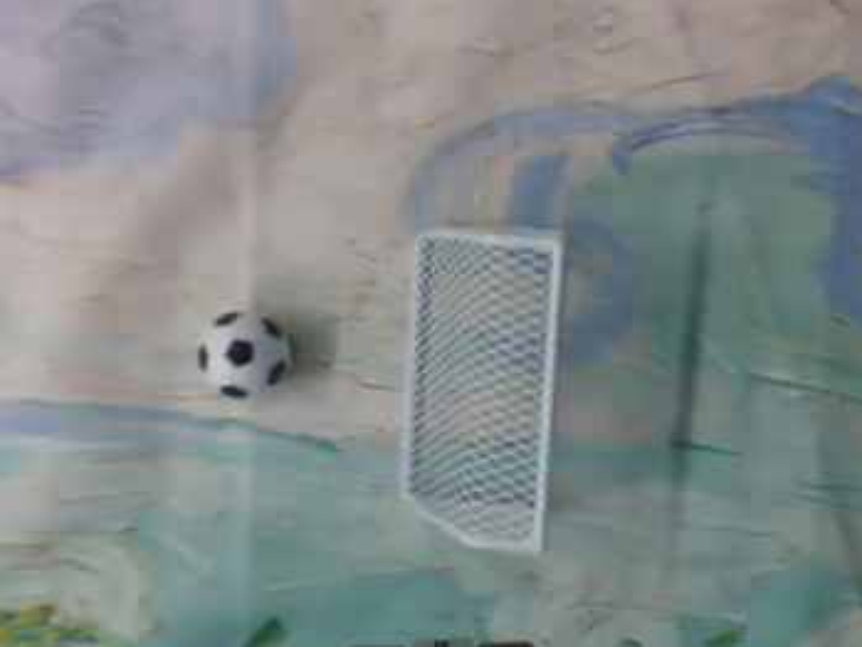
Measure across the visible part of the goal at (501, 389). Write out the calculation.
Real span ≈ 5.8 cm
Edge pixels: (408, 384), (553, 393)
Span in the image = √((553 − 408)² + (393 − 384)²) = 145 px
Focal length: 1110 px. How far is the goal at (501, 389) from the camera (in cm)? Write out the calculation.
Depth = focal length × real span / span in the image = 1110 × 5.8 / 145 = 44.4 cm
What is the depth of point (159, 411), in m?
0.457
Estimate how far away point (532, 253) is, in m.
0.436
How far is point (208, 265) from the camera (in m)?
0.450
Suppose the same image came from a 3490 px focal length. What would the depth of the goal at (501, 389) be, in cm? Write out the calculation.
Depth = focal length × real span / span in the image = 3490 × 5.8 / 145 = 139.6 cm
